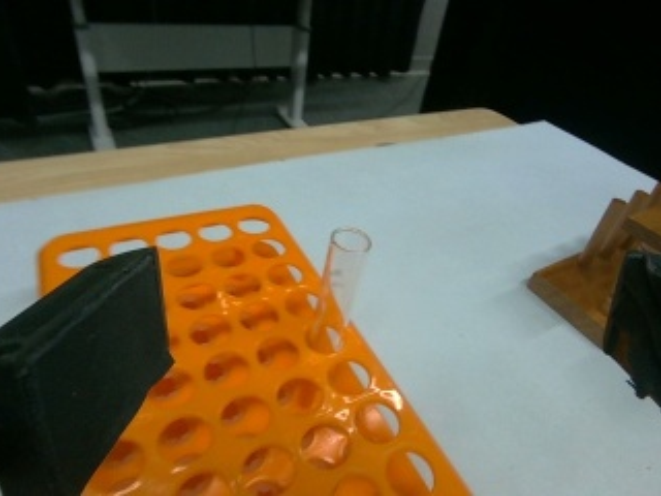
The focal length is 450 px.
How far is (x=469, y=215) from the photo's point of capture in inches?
15.41

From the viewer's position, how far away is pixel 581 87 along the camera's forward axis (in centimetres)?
106.8

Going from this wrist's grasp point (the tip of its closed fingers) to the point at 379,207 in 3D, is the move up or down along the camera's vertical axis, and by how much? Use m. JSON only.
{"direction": "up", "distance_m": 0.041}

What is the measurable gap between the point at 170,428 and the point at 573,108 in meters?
1.226

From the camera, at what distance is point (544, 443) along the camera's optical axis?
8.99 inches

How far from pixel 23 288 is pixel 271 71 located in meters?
2.126

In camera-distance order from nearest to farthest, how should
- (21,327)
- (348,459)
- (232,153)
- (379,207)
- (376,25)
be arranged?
(21,327), (348,459), (379,207), (232,153), (376,25)

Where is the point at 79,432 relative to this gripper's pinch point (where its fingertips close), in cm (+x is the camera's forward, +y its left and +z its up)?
(-4.8, 4.9, -2.0)

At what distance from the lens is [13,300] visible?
0.253m

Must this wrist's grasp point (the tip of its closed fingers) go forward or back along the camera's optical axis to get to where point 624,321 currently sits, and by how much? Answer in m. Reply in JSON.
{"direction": "back", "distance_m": 0.034}

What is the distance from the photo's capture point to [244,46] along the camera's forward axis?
165.2 cm

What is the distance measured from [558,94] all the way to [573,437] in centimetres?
112.2

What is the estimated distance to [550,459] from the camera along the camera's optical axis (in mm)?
221

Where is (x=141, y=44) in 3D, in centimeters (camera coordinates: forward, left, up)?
(148.3, 62.3, 67.2)

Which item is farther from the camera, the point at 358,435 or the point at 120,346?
the point at 358,435

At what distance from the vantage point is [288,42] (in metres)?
1.713

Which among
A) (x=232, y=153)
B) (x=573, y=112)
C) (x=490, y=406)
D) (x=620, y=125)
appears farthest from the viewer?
(x=573, y=112)

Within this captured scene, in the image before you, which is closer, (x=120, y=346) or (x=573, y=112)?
(x=120, y=346)

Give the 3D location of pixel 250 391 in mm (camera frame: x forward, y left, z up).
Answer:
(176, 31, -56)

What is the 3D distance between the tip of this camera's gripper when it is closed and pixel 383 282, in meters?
0.198

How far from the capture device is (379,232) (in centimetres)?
35.2

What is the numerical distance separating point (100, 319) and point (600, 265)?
35.3 cm

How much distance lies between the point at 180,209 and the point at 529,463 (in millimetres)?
278

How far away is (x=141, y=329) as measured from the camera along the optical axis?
0.257 feet

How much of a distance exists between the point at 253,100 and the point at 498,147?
67.15 inches

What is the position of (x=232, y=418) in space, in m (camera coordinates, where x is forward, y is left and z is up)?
(0.169, 0.037, -0.064)

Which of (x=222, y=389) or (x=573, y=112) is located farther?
(x=573, y=112)
